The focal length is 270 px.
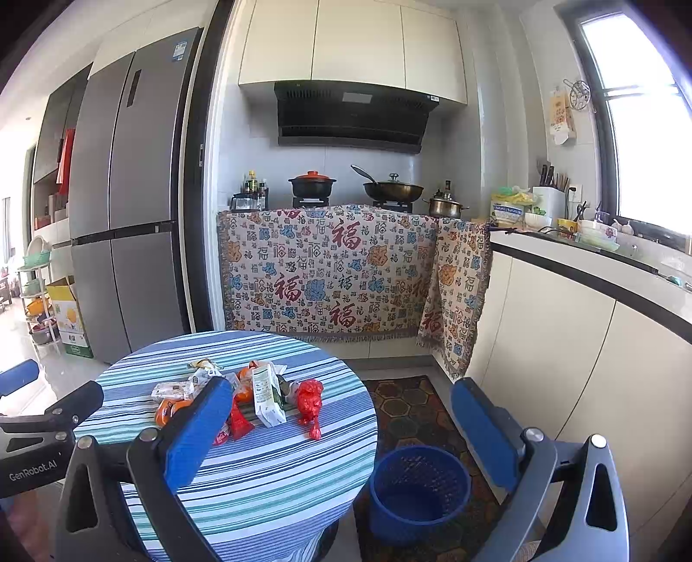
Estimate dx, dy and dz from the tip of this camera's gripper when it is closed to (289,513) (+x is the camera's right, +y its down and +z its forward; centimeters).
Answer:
(-7.1, 25.0, 13.7)

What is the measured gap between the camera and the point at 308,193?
1255mm

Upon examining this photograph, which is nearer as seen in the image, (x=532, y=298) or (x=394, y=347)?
(x=532, y=298)

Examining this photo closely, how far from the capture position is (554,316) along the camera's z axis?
53.0 cm

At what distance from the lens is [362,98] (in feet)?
3.774

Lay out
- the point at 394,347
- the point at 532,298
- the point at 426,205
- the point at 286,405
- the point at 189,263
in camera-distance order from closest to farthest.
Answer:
the point at 286,405 < the point at 532,298 < the point at 189,263 < the point at 394,347 < the point at 426,205

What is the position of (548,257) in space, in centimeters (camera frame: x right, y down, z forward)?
(53.7, -11.0, 53.3)

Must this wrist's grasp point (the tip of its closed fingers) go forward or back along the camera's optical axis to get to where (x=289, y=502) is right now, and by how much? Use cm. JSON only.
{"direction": "forward", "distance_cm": 15.5}

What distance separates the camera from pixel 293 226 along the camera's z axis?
3.421ft

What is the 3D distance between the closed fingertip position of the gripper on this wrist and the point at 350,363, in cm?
121.9

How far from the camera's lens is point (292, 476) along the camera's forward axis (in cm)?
33.2

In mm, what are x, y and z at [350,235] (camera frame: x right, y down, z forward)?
(39, -260, 1072)

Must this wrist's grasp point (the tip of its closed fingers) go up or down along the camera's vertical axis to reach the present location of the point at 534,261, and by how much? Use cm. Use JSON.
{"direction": "up", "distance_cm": 14.3}

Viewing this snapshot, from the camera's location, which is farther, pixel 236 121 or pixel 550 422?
pixel 236 121

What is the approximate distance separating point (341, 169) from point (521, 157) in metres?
1.052

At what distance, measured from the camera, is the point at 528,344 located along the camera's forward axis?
2.077 ft

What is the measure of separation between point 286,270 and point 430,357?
855mm

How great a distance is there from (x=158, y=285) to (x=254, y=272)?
488mm

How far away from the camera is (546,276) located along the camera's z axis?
56.4cm

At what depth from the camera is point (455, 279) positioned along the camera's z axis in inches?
39.03

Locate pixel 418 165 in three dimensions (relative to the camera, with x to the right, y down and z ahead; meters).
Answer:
(0.501, -0.868, 1.527)

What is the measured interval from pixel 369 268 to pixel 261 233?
48.0 centimetres

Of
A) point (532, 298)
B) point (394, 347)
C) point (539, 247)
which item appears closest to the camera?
point (539, 247)

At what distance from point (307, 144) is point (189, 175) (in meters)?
0.816

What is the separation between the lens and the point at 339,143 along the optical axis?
1.392 metres

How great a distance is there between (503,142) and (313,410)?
1.494 metres

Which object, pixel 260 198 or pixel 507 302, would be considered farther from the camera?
pixel 260 198
